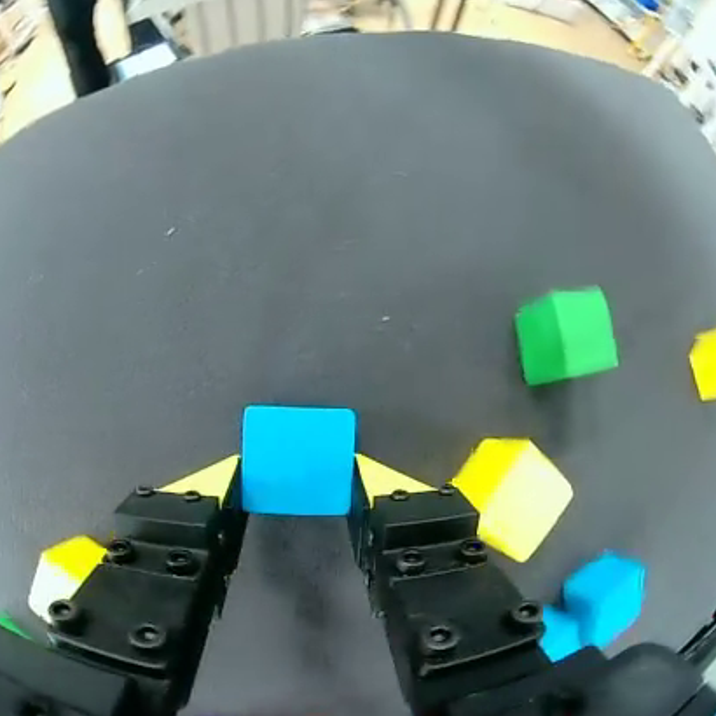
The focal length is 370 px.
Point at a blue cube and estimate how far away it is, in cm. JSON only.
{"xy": [299, 460], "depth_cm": 8.9}
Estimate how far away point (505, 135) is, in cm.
16.3
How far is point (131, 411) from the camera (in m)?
0.12
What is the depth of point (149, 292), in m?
0.14
